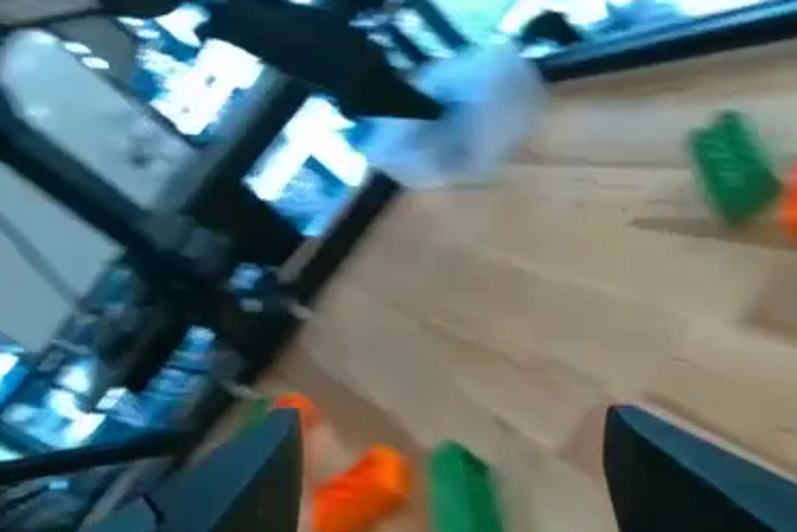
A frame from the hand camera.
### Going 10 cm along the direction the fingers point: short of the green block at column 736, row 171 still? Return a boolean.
true

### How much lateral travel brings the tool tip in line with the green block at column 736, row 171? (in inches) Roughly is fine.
right: 6

